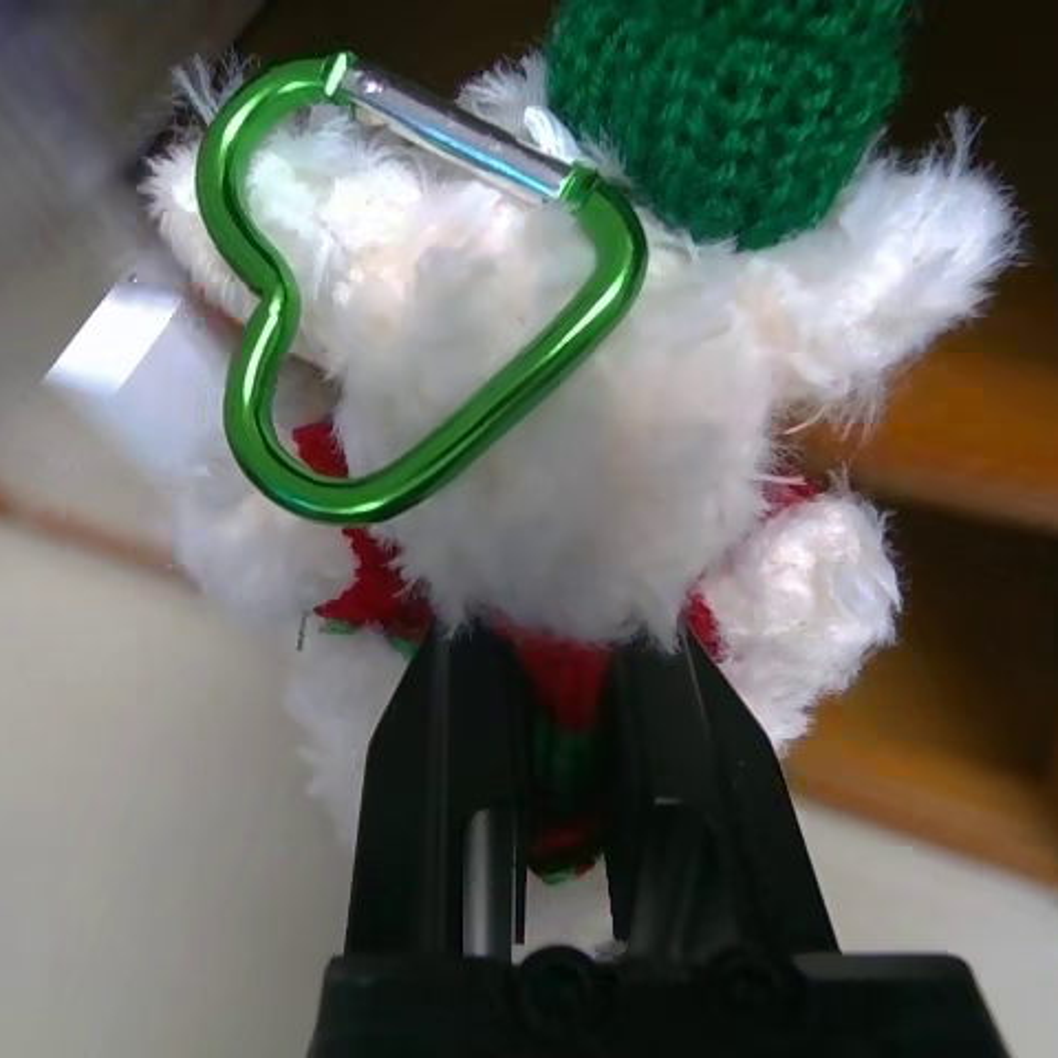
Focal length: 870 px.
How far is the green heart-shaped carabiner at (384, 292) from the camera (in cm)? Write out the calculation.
Physical size: about 3.9 cm
Endpoints: (282, 506), (469, 114)
Size in pixels = sqrt((469 - 282)^2 + (506 - 114)^2) = 434 px
Depth = focal length * physical size / size in pixels = 870 * 3.9 / 434 = 7.8 cm
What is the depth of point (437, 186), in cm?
8.2
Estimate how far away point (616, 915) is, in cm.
7.7
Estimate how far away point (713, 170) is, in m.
0.075
